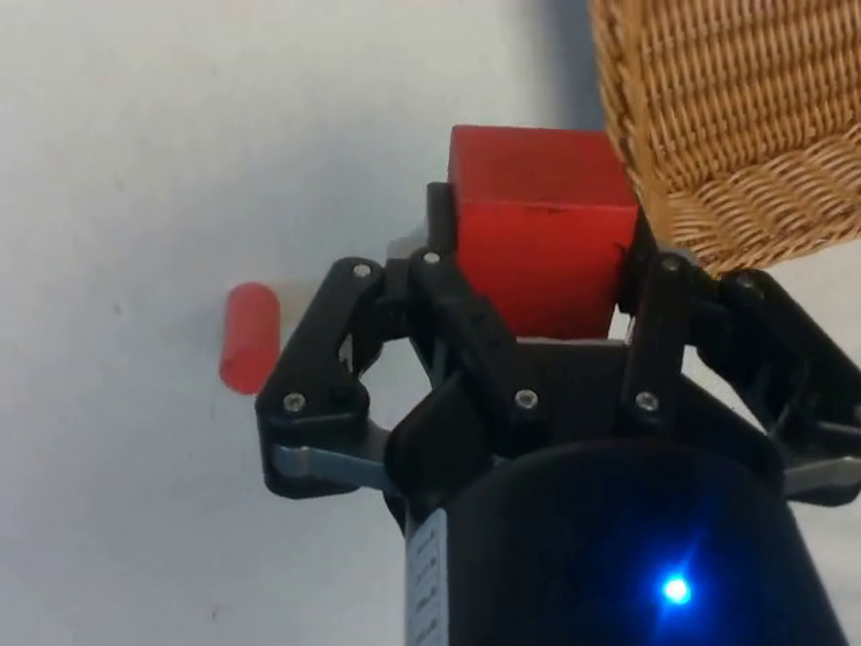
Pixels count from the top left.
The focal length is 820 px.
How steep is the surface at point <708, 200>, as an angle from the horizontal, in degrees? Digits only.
69
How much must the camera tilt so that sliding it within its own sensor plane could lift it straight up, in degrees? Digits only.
56
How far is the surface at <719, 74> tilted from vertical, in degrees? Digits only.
84
